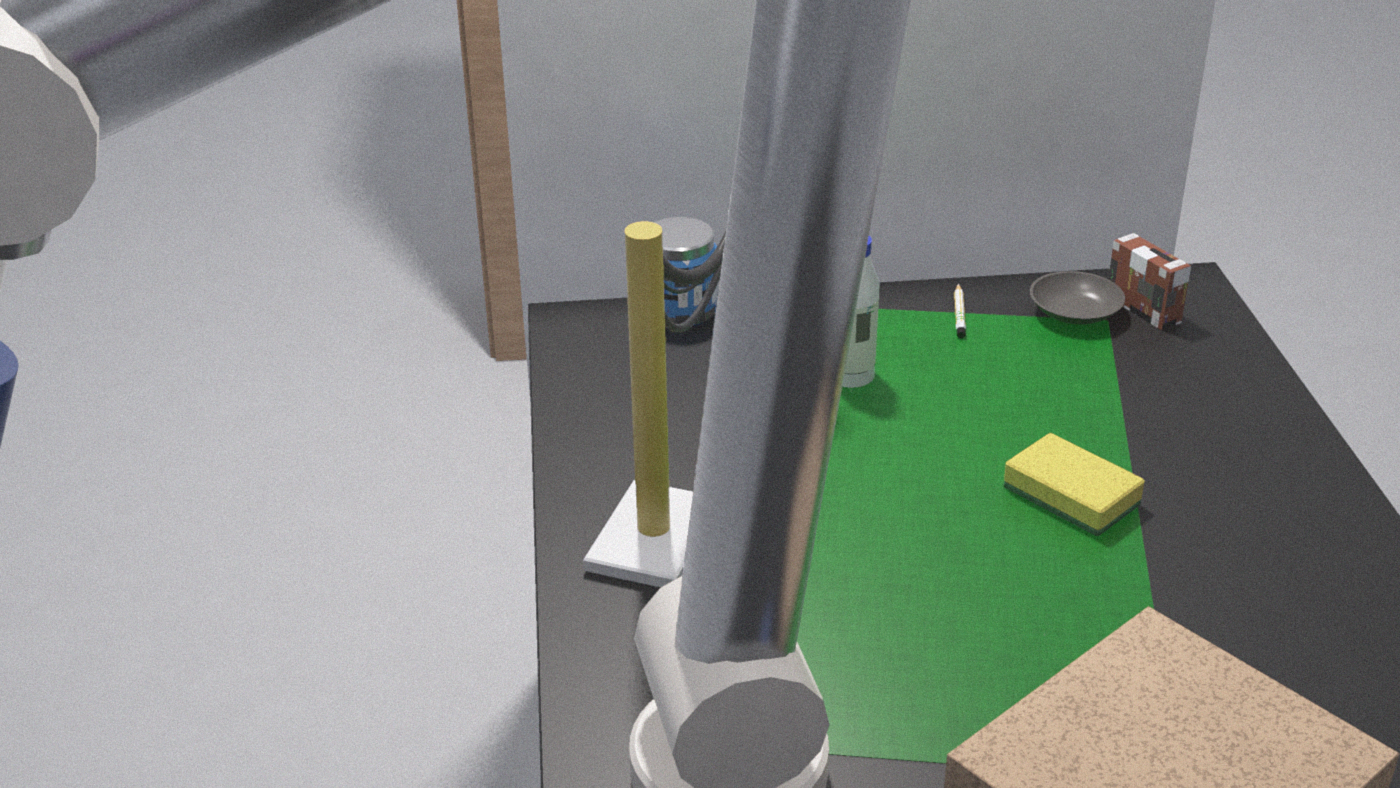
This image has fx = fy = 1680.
Which sits closer to the camera, the sponge at x=1074, y=484 or the box at x=1150, y=280, in this frame?
Answer: sponge
How far from the camera would you say the pencil at x=960, y=313 is? [metres]
Answer: 1.74
Say the depth of pixel x=711, y=669. [metres]
Answer: 1.11
quick q: the bowl at x=1077, y=297 farther from cam than pixel x=627, y=700? True or false?
Answer: True
Tell me the distance from the camera to pixel x=688, y=694. [metres]
Answer: 1.11
how far is the pencil at x=960, y=313 from the sponge at x=1074, y=484 in real life
[metres]
Answer: 0.33
